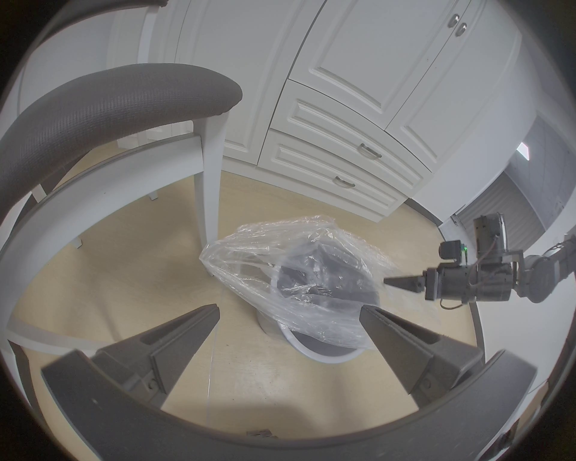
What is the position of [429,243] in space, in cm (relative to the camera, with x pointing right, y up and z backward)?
(140.9, -12.3, -120.0)

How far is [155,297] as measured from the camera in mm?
308

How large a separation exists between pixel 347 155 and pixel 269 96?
1.210 feet

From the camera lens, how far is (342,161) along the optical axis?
598mm

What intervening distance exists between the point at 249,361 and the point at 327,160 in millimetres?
738

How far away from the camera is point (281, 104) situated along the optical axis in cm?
43.3

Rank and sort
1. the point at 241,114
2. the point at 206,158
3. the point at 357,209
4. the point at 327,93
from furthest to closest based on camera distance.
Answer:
the point at 357,209, the point at 241,114, the point at 327,93, the point at 206,158

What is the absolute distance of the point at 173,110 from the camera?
6.8 centimetres

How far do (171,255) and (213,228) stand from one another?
0.265m

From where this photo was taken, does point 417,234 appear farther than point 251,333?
Yes

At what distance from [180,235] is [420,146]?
99.3 cm

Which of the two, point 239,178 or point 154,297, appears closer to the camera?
point 154,297

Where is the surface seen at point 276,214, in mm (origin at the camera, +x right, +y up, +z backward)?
(-48, 67, -638)

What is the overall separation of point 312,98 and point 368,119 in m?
0.218

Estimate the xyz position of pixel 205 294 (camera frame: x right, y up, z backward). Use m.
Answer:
(-0.223, -0.172, -0.372)

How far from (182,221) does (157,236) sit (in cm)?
9.4

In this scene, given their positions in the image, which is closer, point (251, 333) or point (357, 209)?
point (251, 333)

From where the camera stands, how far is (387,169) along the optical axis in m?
0.596

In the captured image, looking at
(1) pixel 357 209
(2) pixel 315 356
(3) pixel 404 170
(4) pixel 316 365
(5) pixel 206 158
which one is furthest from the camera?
(1) pixel 357 209

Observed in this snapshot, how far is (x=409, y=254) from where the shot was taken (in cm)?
90.1

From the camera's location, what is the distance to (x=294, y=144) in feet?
1.836

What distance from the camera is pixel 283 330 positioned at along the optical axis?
18.7cm

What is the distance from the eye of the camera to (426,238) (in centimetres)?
121.3
